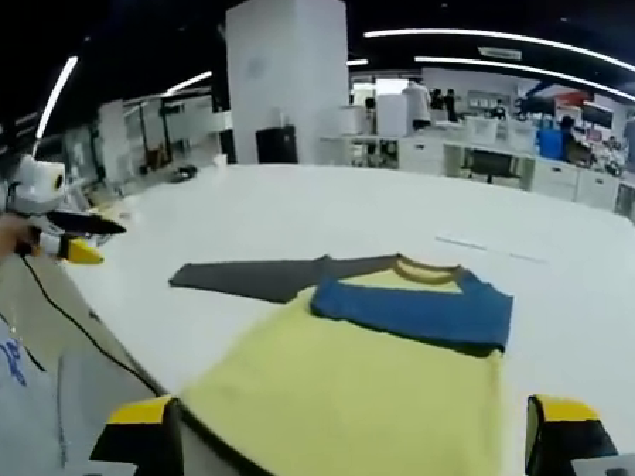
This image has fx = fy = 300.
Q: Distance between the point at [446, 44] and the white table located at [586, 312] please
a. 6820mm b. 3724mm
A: a.
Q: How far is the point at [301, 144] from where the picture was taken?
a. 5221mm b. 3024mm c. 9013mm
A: b.
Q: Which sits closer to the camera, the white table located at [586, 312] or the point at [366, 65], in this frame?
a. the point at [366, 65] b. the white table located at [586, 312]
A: b.
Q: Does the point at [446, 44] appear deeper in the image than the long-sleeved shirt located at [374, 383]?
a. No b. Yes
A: b.
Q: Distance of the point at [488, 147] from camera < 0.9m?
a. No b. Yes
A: a.
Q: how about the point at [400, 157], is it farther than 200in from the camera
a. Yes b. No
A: b.
